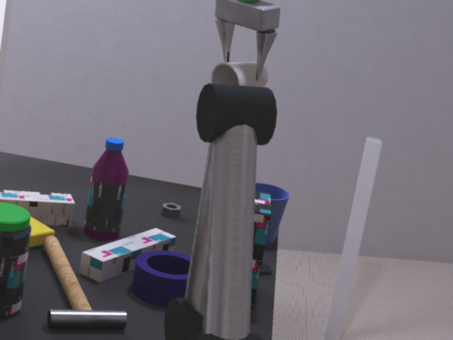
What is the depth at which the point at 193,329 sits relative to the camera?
65.15 inches

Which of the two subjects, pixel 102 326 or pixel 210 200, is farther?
pixel 102 326

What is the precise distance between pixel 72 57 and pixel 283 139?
2.744ft

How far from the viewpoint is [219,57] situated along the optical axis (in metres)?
4.590

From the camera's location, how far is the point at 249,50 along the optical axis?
4603mm

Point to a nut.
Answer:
[170,210]

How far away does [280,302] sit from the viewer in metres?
4.418

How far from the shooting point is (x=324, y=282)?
183.00 inches

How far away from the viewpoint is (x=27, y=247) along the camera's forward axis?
1.827 metres

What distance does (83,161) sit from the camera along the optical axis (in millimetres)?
4620

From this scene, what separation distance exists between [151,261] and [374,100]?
9.335ft

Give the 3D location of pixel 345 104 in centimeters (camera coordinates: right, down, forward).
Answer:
(43.5, -24.0, 474.5)

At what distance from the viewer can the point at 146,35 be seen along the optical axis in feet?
14.800

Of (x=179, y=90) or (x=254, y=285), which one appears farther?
(x=179, y=90)

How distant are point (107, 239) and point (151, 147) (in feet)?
8.150

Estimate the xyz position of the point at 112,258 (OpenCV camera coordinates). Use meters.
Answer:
(-0.178, 0.139, 2.016)

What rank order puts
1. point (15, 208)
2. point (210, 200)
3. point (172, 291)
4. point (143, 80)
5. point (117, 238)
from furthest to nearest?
1. point (143, 80)
2. point (117, 238)
3. point (172, 291)
4. point (15, 208)
5. point (210, 200)

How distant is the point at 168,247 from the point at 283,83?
258.7 cm
